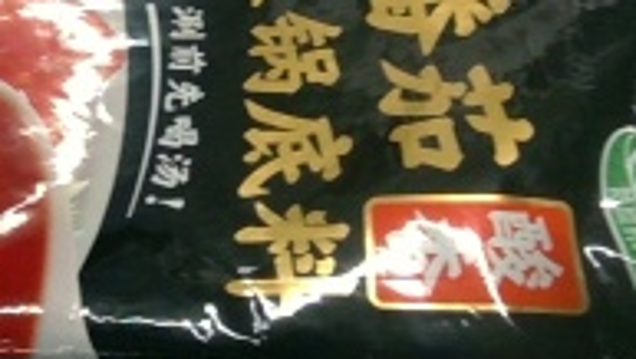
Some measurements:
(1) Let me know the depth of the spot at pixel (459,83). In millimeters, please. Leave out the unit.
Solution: 128
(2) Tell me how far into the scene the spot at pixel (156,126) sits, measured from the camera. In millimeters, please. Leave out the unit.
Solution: 121
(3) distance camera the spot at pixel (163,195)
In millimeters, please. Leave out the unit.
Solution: 116
